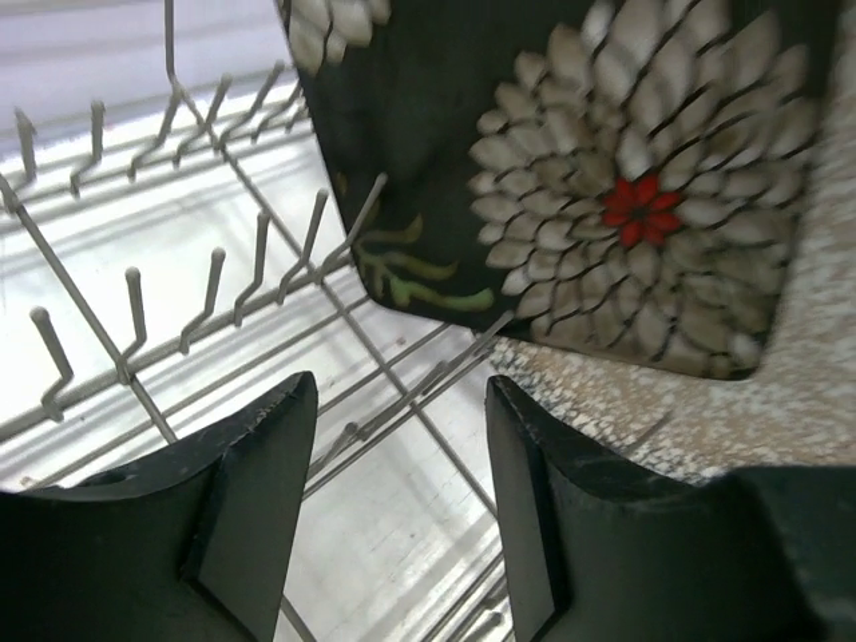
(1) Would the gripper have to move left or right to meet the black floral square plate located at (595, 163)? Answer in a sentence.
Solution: The black floral square plate lies to the gripper's right.
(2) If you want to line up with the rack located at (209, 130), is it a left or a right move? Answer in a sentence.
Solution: The rack lies to the gripper's left.
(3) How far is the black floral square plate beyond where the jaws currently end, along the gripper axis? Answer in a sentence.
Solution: The remaining forward travel before the fingers are even with the black floral square plate is 9.1 cm.
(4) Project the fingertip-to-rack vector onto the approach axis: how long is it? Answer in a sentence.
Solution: The approach-axis offset between the TCP and the rack is 23.4 cm.
